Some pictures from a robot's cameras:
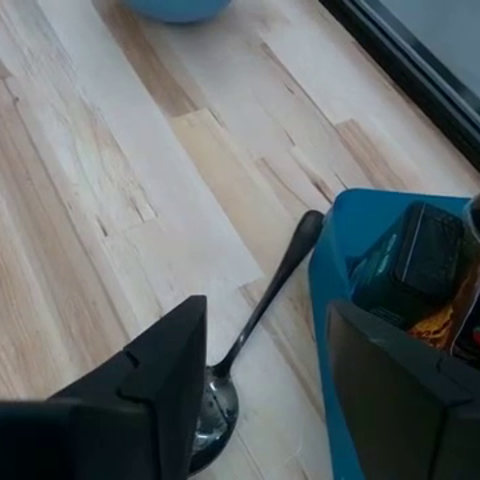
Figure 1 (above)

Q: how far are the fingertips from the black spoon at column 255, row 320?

Something like 16.7 centimeters.

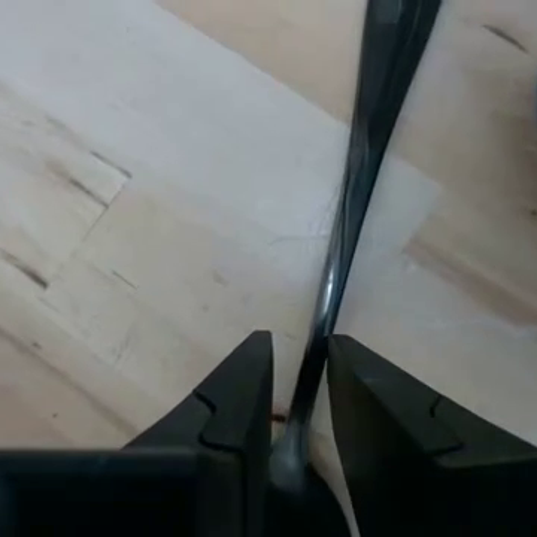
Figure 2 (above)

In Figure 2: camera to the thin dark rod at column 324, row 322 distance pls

That's 12.4 centimeters.

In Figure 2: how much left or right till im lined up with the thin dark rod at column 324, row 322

0.7 centimeters right or so.

